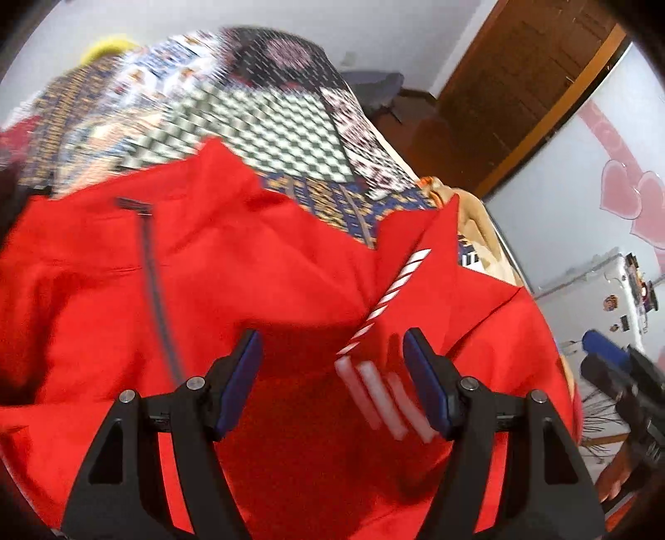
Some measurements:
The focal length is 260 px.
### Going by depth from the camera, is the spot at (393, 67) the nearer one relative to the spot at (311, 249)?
no

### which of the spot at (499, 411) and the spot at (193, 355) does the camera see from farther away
The spot at (193, 355) is more distant.

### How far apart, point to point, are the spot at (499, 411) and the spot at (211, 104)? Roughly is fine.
I get 401 millimetres.

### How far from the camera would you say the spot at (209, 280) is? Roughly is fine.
Looks like 162 millimetres.

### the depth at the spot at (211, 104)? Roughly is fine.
The camera is 265 millimetres from the spot at (211, 104).

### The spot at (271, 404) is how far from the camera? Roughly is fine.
It's roughly 158 millimetres from the lens.

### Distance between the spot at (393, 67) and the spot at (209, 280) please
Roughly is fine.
roughly 1809 millimetres

